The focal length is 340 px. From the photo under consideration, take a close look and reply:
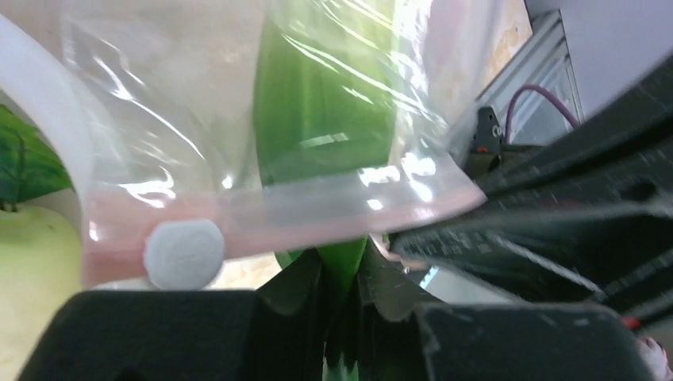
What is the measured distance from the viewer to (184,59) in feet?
0.82

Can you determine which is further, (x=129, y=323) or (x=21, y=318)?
(x=21, y=318)

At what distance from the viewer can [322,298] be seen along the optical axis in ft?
0.33

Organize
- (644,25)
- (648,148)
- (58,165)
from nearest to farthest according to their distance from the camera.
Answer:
(648,148) < (58,165) < (644,25)

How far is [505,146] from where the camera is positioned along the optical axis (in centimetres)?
35.0

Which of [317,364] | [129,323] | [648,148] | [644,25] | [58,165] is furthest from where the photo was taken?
[644,25]

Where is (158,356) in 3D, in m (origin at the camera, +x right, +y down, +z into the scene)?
(-0.017, 0.015, 0.031)

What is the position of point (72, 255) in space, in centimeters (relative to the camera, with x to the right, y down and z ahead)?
(-14.2, 3.4, 17.8)

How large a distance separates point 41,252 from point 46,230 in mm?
12

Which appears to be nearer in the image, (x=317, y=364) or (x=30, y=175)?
(x=317, y=364)

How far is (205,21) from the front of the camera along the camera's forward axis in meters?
0.25

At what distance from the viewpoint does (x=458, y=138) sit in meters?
0.42

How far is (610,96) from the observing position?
54.4 cm

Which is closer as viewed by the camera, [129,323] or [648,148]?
[129,323]

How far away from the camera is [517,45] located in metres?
0.47

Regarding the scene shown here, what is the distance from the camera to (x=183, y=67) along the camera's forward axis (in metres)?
0.25

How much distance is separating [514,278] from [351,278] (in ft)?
0.26

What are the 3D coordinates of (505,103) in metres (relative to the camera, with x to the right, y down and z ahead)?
(0.225, -0.120, 0.471)

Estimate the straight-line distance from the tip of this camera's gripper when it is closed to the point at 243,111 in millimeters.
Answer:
173

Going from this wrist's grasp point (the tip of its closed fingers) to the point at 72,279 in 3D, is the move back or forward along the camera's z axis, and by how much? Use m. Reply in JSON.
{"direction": "forward", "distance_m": 0.027}

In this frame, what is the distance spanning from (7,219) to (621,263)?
0.902ft

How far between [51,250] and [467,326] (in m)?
0.22

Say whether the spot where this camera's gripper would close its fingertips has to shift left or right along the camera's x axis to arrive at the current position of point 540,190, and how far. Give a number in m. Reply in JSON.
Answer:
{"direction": "right", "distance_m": 0.069}

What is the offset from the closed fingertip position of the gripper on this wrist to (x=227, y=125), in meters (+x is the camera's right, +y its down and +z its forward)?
(-0.092, -0.072, 0.125)

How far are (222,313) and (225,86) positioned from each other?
26.6 cm

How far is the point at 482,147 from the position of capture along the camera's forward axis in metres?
0.44
